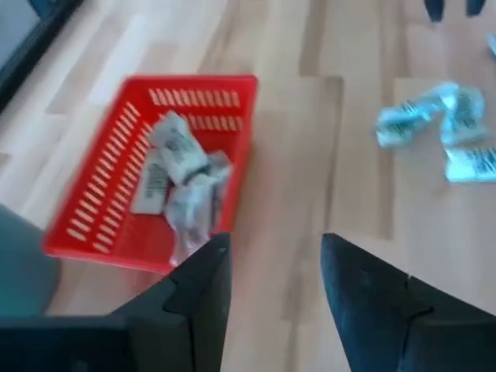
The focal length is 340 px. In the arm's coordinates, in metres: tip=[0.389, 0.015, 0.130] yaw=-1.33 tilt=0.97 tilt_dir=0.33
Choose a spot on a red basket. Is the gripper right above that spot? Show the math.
Red basket: pixel (97, 233)
Spot straight below the gripper: (290, 331)
Gap right in the picture ≈ -0.132 m
Gap up in the picture ≈ 0.065 m
Picture right, in the arm's axes = (cos(yaw), sin(yaw)) = (cos(-1.33), sin(-1.33)) = (0.238, -0.971)
Picture up, in the arm's axes = (-sin(yaw), cos(yaw)) = (0.971, 0.238)
Move = gap right · picture right + gap up · picture up = -0.132 · (0.238, -0.971) + 0.065 · (0.971, 0.238) = (0.032, 0.144) m
New position = tip + move = (0.389, 0.015) + (0.032, 0.144) = (0.421, 0.159) m
Distance to move = √(0.032² + 0.144²) = 0.148 m
Lined up (within 0.02 m)? 0.148 ≥ 0.02, so no
